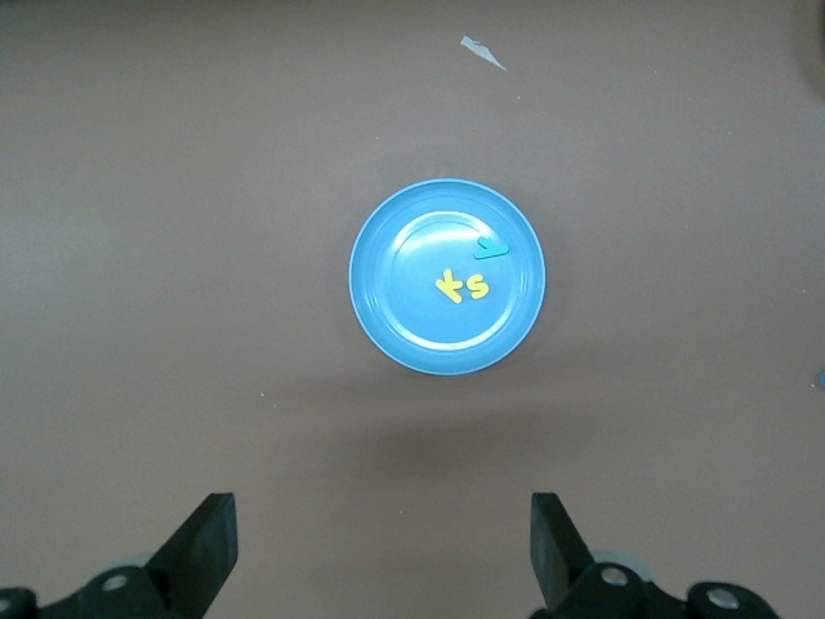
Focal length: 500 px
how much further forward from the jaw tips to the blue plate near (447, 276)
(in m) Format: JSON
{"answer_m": 0.36}
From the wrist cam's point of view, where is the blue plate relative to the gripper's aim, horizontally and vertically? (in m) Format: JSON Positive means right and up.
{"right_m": 0.04, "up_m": 0.07}
